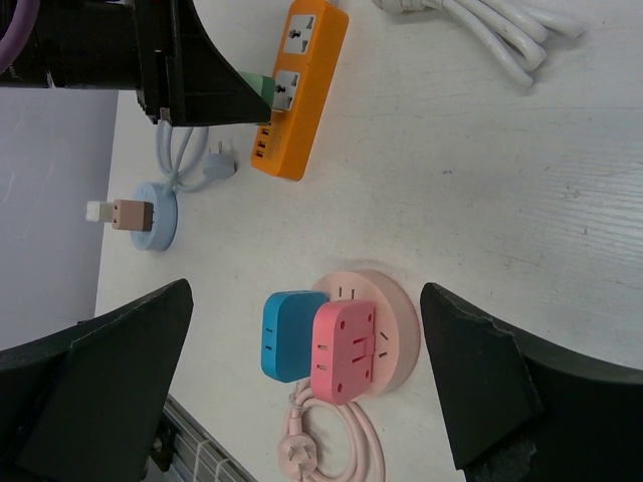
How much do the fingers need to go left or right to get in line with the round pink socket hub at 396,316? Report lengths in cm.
About 5.9 cm right, I think.
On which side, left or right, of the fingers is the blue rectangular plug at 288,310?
Left, I think.
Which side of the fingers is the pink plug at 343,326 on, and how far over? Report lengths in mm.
20 mm right, approximately.
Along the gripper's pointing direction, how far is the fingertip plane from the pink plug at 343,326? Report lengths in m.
Roughly 0.038 m ahead of the tips.
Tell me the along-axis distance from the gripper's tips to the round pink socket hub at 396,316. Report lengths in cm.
Something like 5.7 cm.
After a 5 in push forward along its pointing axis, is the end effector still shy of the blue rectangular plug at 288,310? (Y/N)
N
